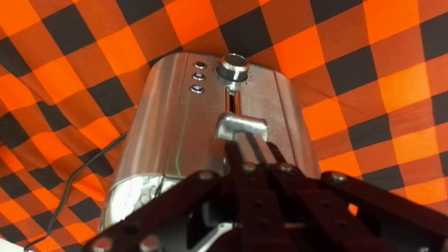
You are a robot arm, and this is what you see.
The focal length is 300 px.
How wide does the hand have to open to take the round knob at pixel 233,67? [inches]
0.9
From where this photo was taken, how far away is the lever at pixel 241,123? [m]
0.177
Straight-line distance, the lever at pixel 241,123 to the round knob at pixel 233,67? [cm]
8.5
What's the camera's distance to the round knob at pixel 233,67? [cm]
24.8
